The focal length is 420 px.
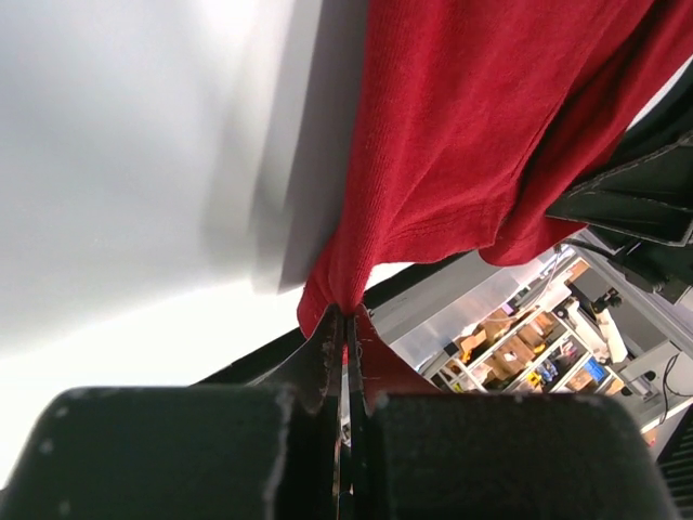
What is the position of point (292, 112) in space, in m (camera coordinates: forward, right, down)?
(0.102, -0.014, -0.035)

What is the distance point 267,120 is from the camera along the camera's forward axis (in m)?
0.099

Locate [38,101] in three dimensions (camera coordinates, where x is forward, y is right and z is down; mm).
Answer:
(66, -49, -24)

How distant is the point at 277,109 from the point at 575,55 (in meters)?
0.121

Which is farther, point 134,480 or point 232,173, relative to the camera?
point 232,173

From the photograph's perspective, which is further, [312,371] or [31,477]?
[312,371]

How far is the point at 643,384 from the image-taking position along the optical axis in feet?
3.055

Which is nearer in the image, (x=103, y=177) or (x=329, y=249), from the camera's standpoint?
(x=103, y=177)

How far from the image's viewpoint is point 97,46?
6.5cm

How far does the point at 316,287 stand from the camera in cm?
17.2

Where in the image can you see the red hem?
(455, 141)

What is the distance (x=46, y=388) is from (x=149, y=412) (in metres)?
0.121

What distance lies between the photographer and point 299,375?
8.4cm

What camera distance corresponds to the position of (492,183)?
0.184 meters

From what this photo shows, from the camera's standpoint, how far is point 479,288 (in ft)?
1.683

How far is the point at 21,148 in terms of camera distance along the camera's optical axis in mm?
69

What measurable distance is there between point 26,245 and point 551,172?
0.208 metres

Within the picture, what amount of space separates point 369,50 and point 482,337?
175.52 inches
